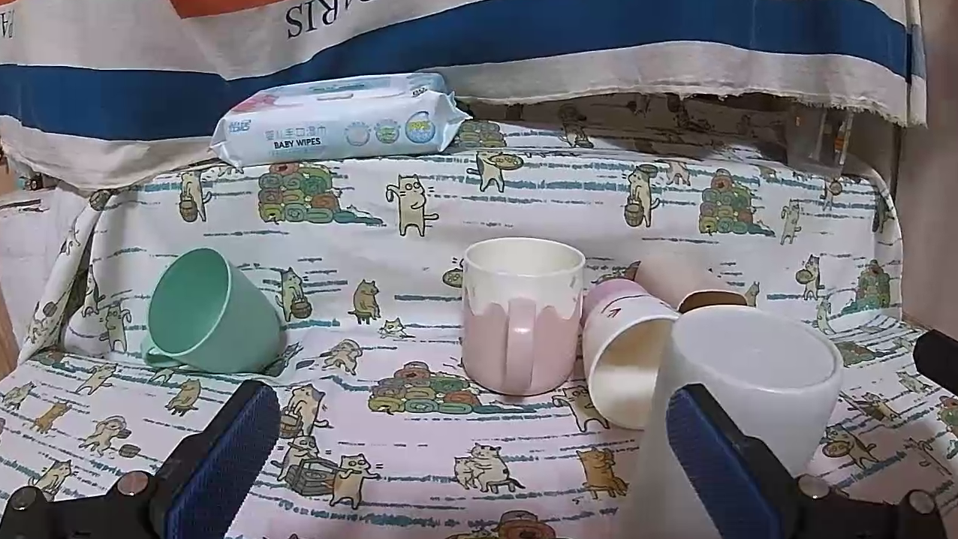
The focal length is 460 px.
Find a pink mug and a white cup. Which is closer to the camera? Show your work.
Pink mug: at (524, 287), depth ≈ 27.6 cm
White cup: at (774, 371), depth ≈ 12.8 cm
Comparison: 12.8 < 27.6
Answer: white cup
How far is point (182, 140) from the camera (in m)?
0.365
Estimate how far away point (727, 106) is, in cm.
53.5
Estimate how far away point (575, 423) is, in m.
0.275
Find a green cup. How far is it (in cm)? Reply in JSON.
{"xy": [194, 307], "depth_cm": 33.1}
